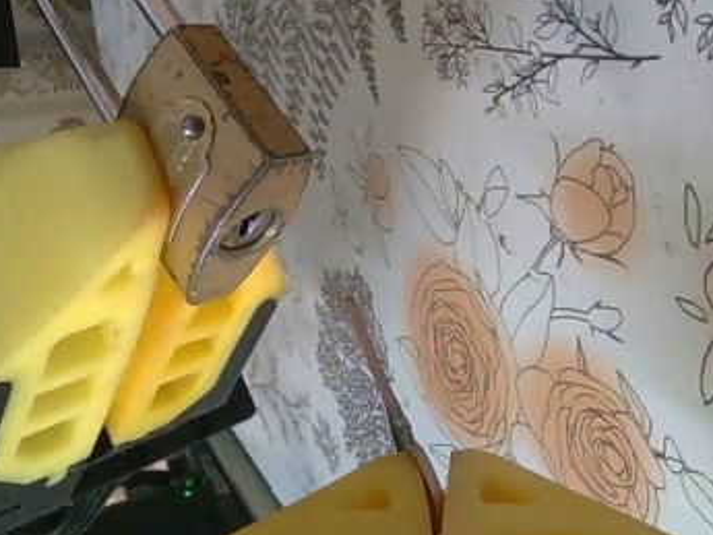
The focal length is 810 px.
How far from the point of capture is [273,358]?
11.57 inches

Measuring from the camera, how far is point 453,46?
0.14 m

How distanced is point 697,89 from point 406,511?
5.6cm

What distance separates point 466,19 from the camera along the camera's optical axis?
0.13m

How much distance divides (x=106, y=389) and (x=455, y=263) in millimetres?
64

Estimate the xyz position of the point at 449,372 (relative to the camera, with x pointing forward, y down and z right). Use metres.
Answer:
(0.165, 0.021, 0.019)

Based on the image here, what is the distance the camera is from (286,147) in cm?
10.0

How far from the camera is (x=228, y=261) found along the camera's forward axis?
4.40 inches

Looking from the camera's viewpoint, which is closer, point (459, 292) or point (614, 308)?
point (614, 308)

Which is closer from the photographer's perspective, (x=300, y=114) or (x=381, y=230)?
(x=381, y=230)

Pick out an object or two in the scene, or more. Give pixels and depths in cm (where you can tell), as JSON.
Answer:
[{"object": "small brass padlock", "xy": [222, 160], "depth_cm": 10.2}, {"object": "key", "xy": [391, 410]}, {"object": "keyhole", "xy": [249, 228], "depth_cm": 10.9}]

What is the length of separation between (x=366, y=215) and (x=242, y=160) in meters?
0.09

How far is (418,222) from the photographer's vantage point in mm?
164

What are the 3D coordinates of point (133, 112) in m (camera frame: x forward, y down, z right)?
(0.111, -0.021, -0.030)

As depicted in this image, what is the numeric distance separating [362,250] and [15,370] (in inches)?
3.78

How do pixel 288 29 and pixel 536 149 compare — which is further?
pixel 288 29

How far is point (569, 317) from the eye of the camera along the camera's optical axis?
0.12m

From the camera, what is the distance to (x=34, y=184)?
0.11 metres
